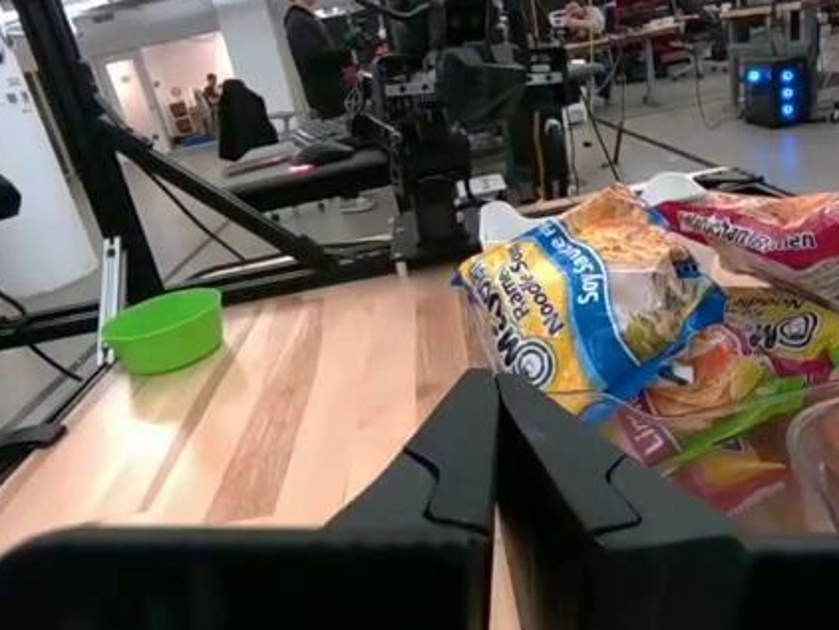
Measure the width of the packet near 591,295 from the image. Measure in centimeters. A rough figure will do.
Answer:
10
